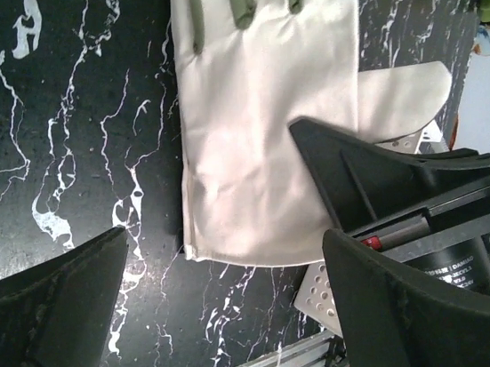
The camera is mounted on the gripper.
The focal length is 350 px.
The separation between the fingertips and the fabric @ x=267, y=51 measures 12.7 cm.
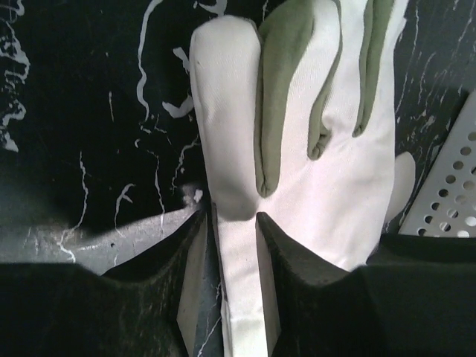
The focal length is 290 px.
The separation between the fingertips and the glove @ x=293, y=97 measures 6.7 cm.
